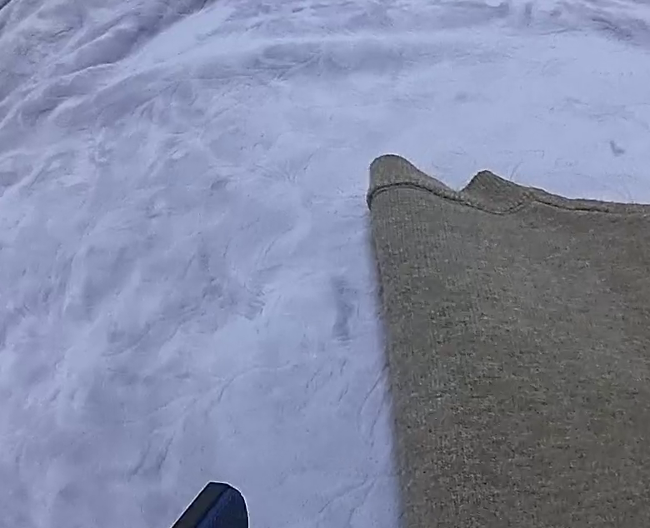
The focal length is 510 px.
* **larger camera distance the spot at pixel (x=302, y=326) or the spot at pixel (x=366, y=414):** the spot at pixel (x=302, y=326)
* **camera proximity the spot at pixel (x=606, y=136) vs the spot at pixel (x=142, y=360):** the spot at pixel (x=142, y=360)
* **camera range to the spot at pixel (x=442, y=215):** 8.7 in
